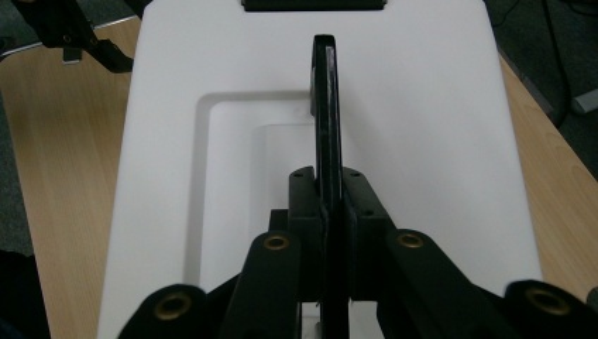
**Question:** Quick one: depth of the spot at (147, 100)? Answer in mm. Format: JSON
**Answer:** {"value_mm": 135}

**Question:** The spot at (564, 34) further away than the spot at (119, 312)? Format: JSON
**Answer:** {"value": true}

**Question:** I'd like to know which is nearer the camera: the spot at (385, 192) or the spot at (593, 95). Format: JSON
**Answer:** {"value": "spot at (385, 192)"}

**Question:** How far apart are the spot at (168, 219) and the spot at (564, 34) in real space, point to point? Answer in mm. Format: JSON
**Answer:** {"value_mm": 1705}

